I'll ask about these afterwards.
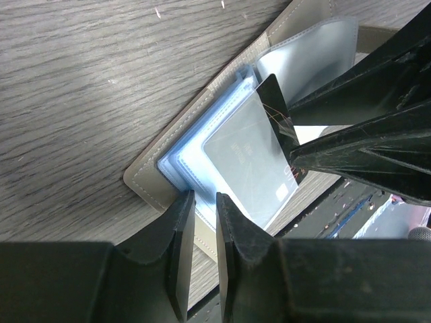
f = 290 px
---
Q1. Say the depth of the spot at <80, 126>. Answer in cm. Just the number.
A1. 10.7

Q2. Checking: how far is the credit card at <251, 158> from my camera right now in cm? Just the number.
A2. 15.6

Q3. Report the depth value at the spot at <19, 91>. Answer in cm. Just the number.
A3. 9.1

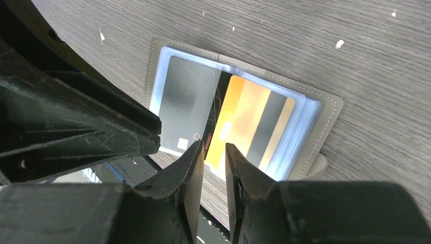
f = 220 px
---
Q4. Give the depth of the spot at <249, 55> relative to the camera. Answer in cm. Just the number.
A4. 17.6

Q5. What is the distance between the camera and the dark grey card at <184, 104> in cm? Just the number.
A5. 19.3

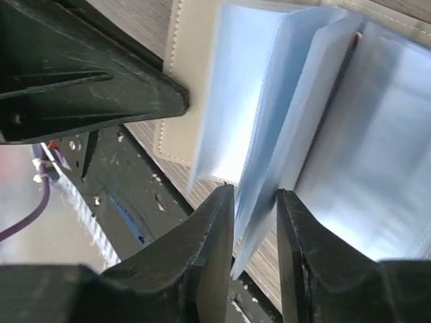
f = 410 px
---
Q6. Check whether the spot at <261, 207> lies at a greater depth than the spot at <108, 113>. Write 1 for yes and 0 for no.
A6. 0

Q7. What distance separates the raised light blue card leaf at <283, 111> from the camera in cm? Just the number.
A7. 14.0

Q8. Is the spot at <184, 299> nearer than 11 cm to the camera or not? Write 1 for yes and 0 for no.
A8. 1

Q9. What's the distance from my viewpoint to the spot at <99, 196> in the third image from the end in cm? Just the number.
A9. 12.2

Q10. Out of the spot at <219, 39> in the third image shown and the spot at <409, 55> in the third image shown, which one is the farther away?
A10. spot at <219, 39> in the third image shown

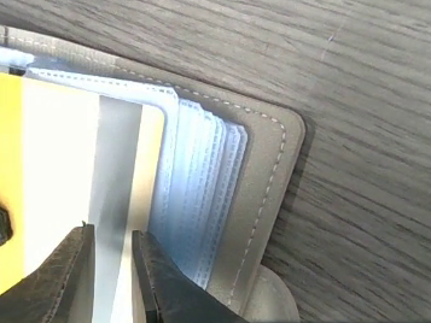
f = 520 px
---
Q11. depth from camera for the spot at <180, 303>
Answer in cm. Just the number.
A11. 9.1

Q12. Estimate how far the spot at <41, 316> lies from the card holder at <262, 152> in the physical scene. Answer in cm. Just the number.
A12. 7.2

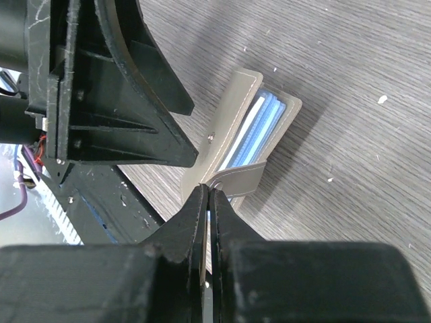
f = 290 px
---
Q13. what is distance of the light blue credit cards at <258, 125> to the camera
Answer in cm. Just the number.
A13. 17.8

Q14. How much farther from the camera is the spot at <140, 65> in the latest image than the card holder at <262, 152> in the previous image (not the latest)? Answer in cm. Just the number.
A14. 9.1

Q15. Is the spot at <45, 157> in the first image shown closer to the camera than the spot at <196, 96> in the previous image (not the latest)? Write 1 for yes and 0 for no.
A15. 1

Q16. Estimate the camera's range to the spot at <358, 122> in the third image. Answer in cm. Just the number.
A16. 15.6

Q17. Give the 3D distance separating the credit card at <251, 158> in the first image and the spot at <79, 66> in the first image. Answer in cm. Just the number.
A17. 9.2

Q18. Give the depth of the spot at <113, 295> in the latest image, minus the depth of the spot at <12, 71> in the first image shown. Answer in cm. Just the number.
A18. -5.8

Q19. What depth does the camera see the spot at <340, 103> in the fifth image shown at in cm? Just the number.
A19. 20.2

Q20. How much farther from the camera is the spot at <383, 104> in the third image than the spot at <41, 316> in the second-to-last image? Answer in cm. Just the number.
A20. 6.7

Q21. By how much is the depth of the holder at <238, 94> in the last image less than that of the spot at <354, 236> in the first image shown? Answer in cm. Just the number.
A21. 19.4

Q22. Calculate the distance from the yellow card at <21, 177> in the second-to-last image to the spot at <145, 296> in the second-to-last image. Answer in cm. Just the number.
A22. 7.1

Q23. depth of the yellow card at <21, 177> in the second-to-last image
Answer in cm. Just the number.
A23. 15.3

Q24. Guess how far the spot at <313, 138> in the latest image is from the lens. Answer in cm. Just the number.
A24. 21.1

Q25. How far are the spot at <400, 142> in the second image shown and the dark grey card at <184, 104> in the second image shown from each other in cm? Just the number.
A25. 15.5

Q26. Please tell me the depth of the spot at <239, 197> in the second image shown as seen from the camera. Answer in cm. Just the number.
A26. 7.3

